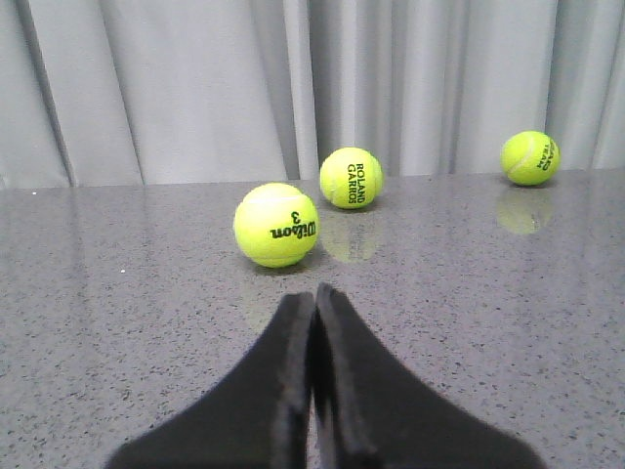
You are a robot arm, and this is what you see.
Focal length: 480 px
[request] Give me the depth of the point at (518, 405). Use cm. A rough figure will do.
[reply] It's roughly 23 cm from the lens.
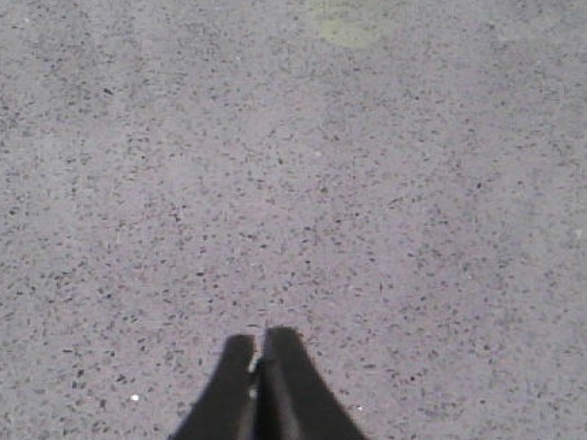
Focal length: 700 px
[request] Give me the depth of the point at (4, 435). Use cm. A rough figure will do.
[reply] It's roughly 24 cm from the lens.
